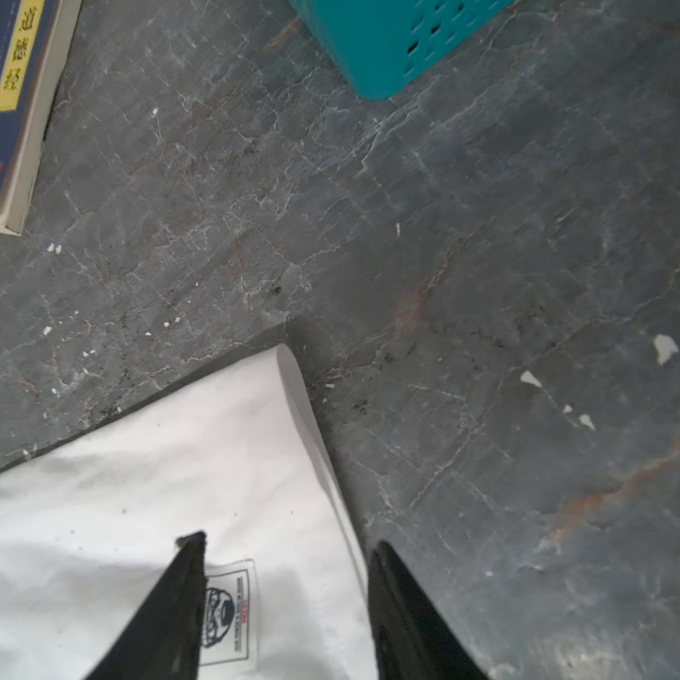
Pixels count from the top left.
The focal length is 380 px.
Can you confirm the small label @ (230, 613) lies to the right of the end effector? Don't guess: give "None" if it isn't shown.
Nope.
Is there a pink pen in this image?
Nope.
